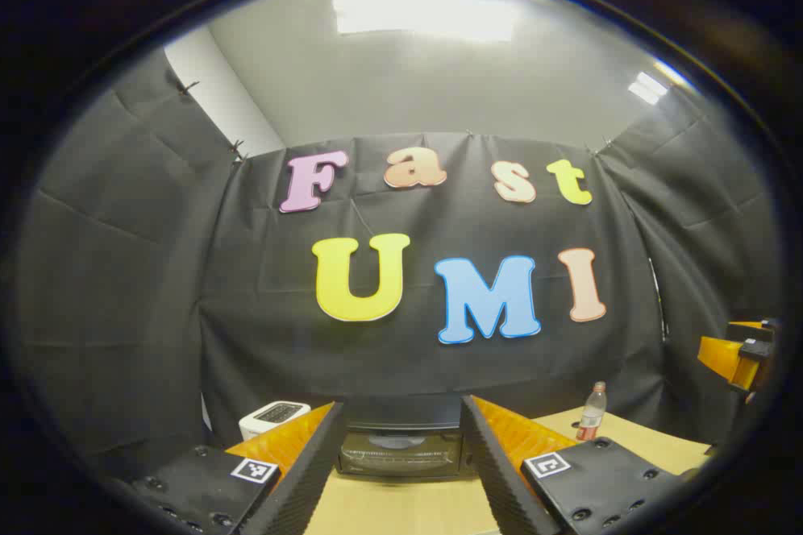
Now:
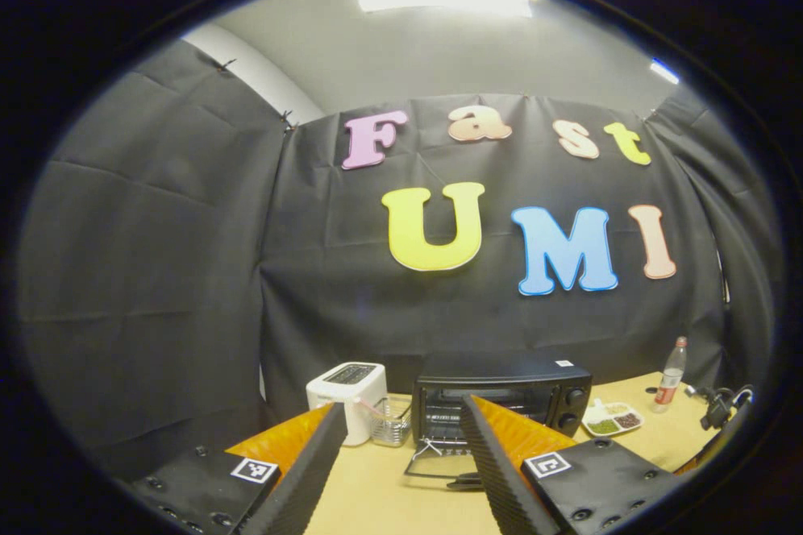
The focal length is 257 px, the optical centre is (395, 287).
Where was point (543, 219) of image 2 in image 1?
[466, 270]
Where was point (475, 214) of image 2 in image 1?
[398, 267]
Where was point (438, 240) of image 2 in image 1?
[361, 292]
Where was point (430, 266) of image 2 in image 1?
[353, 317]
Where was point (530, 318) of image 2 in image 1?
[450, 364]
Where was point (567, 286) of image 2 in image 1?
[487, 334]
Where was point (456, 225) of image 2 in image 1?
[379, 277]
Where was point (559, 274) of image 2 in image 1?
[479, 323]
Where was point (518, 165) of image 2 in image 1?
[449, 213]
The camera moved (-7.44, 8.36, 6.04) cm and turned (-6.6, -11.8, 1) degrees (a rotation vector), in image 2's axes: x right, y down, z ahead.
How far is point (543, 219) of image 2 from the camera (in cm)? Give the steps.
In image 1: (466, 270)
Lens distortion: too large to triangulate
Depth ≈ 72.5 cm
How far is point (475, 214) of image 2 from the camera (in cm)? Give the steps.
In image 1: (398, 267)
Lens distortion: too large to triangulate
Depth ≈ 77.9 cm
